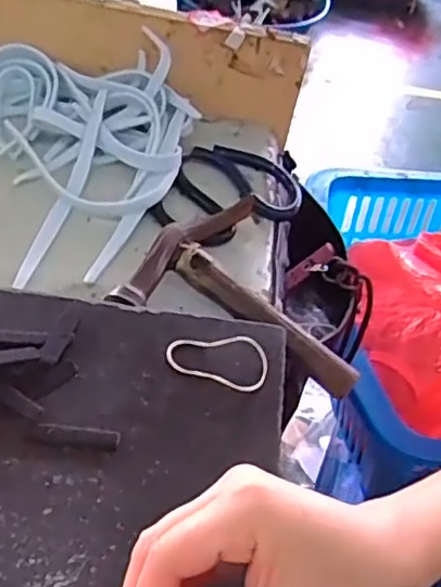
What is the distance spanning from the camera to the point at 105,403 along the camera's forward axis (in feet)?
1.198

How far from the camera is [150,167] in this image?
1.755 feet

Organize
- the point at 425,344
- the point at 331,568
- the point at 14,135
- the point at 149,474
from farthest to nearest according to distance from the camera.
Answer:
the point at 425,344
the point at 14,135
the point at 149,474
the point at 331,568

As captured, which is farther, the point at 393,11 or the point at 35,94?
the point at 393,11

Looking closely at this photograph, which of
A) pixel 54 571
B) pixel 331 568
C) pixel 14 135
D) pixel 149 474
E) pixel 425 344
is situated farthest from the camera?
pixel 425 344

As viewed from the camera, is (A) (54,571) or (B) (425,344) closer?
(A) (54,571)

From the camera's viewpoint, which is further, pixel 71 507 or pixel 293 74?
pixel 293 74

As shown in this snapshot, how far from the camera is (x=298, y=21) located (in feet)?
7.756

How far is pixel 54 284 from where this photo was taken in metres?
0.465

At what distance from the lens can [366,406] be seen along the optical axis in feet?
1.878

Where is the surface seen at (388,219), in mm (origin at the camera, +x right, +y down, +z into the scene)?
(214, -91, 855)

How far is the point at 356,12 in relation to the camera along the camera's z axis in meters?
2.565

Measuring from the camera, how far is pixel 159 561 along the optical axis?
231 millimetres

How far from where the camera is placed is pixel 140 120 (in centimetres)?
57.0

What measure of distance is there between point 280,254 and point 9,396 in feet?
0.826

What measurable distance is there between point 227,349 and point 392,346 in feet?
1.075

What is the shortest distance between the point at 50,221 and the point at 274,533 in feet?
1.113

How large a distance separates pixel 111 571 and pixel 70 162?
0.361 meters

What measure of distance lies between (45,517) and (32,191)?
29.5cm

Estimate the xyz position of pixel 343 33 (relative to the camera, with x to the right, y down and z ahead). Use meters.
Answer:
(0.446, -0.934, 2.502)

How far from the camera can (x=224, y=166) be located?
1.907 feet

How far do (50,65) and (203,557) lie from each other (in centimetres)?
49.3

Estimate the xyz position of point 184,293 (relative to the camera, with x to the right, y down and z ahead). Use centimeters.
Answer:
(-2.6, 0.1, 47.2)
